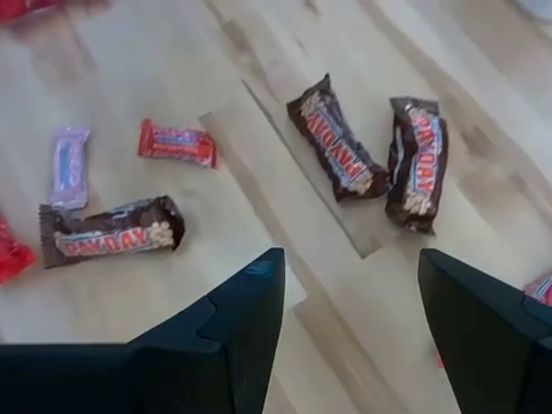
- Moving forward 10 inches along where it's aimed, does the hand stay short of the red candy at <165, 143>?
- no
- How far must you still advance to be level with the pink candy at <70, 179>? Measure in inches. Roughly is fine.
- 6 inches
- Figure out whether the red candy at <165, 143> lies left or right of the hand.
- left
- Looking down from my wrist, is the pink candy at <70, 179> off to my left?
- yes
